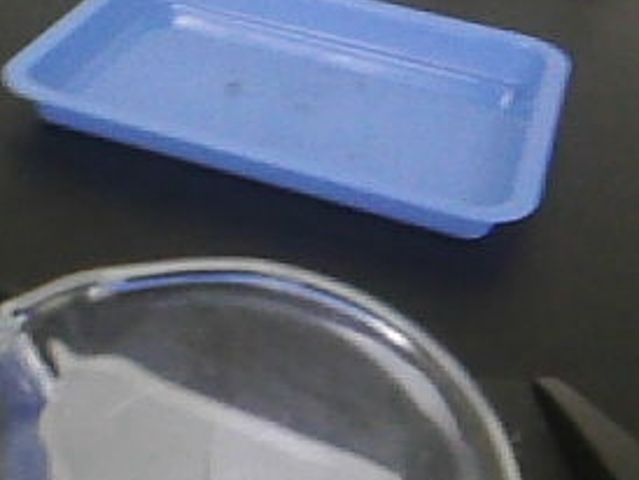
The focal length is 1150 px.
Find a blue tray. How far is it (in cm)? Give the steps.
Pixel: (404, 115)
Edges: (53, 26), (548, 150)
Apparent size = √((548 − 53)² + (150 − 26)²) = 510 px
Real size ≈ 32.8 cm
Depth = focal length × real size ÷ apparent size = 1150 × 32.8 ÷ 510 = 74.0 cm
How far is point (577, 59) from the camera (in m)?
0.877
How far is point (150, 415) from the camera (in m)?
0.119
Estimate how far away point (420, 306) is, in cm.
59.9
